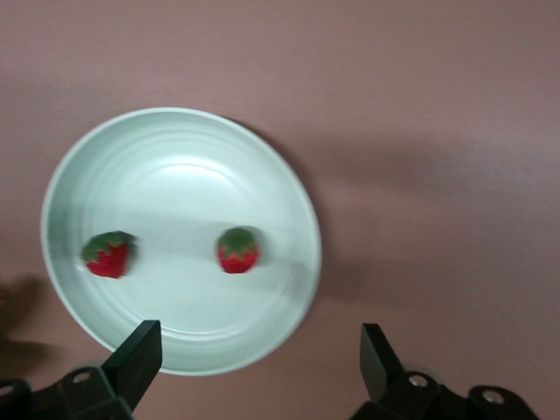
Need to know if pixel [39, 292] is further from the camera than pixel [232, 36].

yes

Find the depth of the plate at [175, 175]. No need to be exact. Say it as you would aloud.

twenty-five centimetres

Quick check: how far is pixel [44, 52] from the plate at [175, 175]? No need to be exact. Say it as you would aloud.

thirteen centimetres

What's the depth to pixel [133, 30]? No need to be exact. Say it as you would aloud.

twenty-three centimetres

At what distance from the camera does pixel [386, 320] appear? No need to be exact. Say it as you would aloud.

twenty-seven centimetres

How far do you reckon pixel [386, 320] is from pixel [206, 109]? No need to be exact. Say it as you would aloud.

twenty-one centimetres

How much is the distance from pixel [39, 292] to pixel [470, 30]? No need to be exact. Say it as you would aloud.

thirty-eight centimetres

